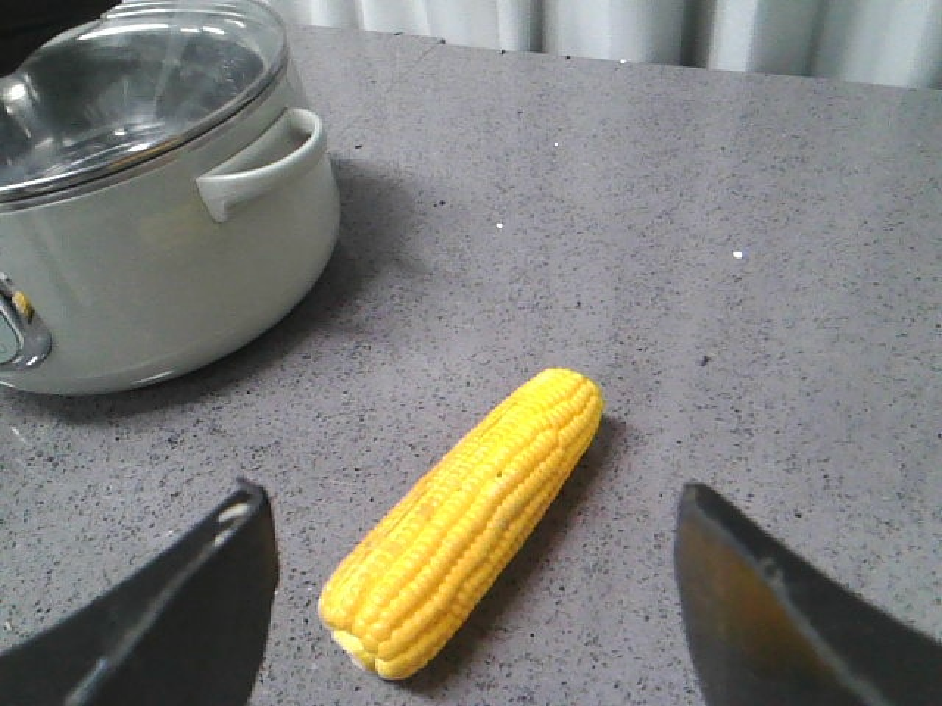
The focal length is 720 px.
> In millimetres, how far is the corn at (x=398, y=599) from the fingertips along x, y and z, given camera axes x right, y down, z forward? Positive values mean it lies in that axis's positive direction from the fingertips.
(-28, 60, 136)
